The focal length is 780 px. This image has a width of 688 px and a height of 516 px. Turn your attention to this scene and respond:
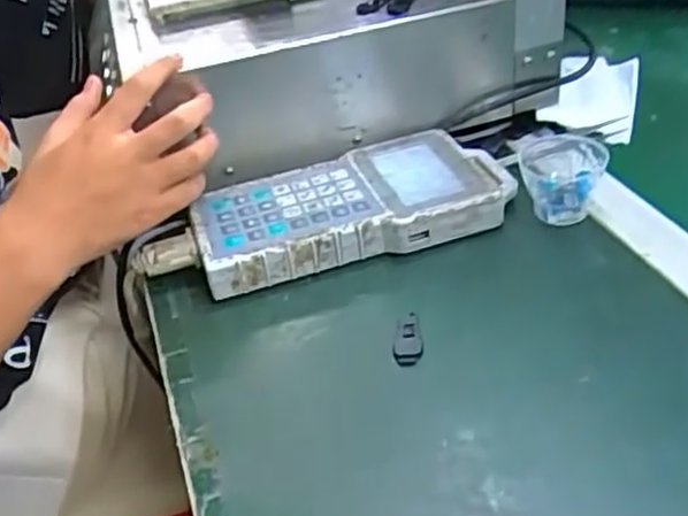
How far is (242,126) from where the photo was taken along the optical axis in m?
0.565

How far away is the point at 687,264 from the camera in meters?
0.476

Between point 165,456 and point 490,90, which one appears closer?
point 490,90

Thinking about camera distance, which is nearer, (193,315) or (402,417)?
(402,417)

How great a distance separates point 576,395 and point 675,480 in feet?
0.211

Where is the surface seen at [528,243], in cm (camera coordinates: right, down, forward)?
(12.4, -1.0, 52.1)

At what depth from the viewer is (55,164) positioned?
47.3 centimetres

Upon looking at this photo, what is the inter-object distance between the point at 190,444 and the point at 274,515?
6.6 centimetres

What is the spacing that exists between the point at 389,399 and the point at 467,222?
0.153 m

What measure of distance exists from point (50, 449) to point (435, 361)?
35.3 cm

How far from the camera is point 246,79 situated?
53.9 centimetres

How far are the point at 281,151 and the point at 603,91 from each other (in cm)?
29.4

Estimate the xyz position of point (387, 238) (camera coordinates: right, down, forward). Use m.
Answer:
(0.028, -0.013, 0.508)

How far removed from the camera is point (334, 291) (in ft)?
1.627

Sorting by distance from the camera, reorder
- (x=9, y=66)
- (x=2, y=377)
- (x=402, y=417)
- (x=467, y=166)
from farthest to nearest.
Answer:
(x=9, y=66) > (x=2, y=377) > (x=467, y=166) > (x=402, y=417)

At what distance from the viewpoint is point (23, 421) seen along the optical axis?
0.619 m

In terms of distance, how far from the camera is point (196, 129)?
1.702 feet

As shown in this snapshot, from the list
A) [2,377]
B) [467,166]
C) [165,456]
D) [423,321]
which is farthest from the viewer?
[165,456]

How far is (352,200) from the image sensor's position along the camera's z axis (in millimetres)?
522

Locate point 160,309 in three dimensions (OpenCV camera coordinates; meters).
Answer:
(-0.121, 0.034, 0.510)

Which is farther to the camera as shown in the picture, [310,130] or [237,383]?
[310,130]

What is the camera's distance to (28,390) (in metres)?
0.627

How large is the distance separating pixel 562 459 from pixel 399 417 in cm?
8.2
